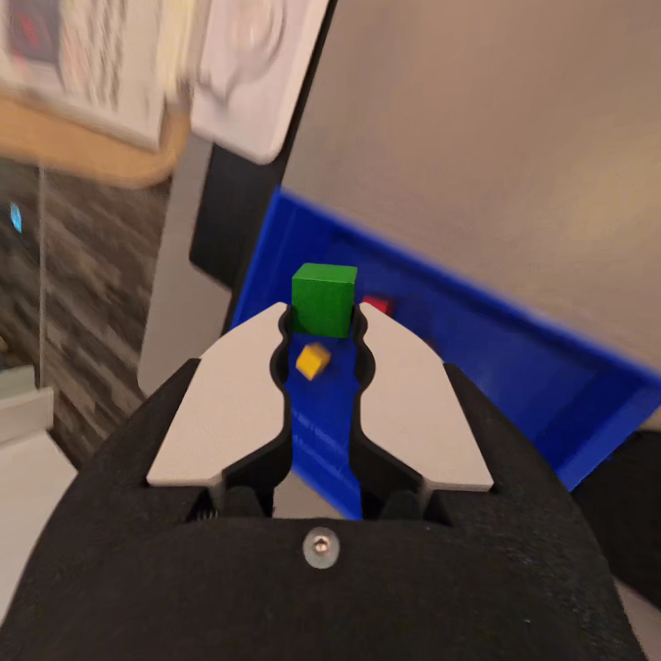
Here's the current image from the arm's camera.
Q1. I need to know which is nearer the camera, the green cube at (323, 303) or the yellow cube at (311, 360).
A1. The green cube.

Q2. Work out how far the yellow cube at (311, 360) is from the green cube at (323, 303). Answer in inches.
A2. About 8.8 inches.

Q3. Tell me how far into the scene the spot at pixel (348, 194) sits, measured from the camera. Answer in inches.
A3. About 12.6 inches.

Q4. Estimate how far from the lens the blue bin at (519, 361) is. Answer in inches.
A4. About 10.9 inches.

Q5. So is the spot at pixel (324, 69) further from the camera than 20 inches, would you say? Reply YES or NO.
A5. NO.

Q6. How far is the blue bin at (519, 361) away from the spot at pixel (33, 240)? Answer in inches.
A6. About 122.6 inches.

